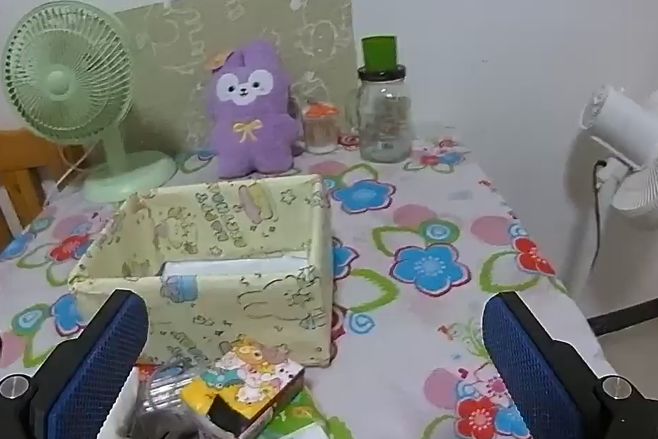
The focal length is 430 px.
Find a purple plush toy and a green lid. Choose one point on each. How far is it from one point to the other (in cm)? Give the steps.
Purple plush toy: at (256, 133), depth ≈ 64.4 cm
Green lid: at (378, 50), depth ≈ 59.4 cm
Difference across the image ≈ 21.1 cm
Depth difference = 64.4 - 59.4 = 5.0 cm
Distance = √(difference across the image² + depth difference²) = √(21.1² + 5.0²) = 21.7 cm
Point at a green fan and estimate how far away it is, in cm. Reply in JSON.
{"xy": [65, 60], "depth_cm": 50.5}
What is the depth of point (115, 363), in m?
0.086
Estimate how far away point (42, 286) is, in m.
0.440
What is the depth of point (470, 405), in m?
0.263
